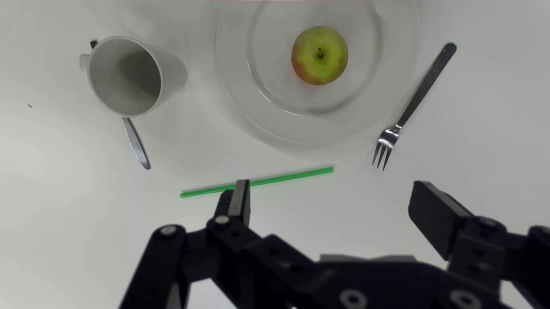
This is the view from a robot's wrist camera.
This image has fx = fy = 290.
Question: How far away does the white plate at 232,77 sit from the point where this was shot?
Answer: 399 mm

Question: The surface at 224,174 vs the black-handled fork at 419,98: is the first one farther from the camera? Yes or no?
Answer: Yes

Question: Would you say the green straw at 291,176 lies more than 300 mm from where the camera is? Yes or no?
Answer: Yes

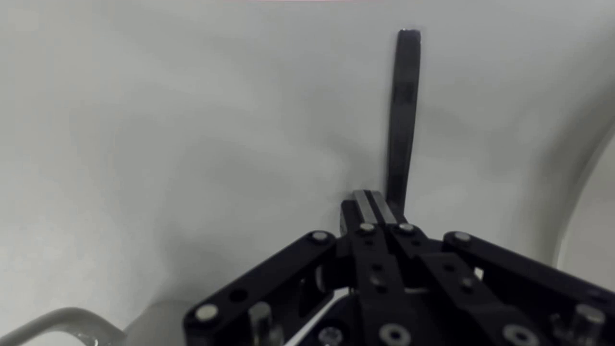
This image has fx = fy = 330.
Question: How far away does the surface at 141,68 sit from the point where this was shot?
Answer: 157 mm

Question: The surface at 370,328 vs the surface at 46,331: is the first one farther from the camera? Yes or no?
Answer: No

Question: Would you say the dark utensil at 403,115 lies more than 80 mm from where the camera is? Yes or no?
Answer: Yes

